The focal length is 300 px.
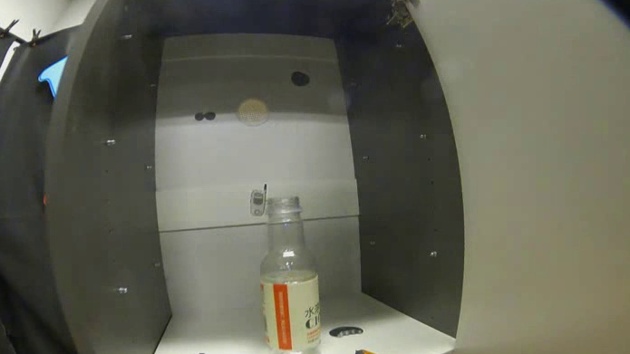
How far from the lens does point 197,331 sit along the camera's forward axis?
31.8 cm

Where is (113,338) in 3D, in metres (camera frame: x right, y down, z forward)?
(-0.167, 0.143, 0.160)

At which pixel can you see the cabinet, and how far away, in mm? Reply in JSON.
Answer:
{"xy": [108, 201], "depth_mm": 219}

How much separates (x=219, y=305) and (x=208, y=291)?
0.034 meters

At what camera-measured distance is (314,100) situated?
53.4 centimetres

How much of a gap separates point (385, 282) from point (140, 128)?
444mm

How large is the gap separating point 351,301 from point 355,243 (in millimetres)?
115

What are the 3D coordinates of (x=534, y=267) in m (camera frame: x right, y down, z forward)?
(0.191, 0.073, 0.184)

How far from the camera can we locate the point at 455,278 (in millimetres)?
277

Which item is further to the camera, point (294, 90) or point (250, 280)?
point (294, 90)

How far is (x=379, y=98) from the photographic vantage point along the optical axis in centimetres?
43.5

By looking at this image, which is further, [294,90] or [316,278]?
[294,90]

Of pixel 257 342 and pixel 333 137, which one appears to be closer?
pixel 257 342

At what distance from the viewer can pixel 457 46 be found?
0.875ft

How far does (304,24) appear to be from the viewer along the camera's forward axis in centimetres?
51.4

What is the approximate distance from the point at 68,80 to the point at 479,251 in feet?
1.315

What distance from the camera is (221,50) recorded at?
1.659ft

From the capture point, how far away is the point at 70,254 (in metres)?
0.136
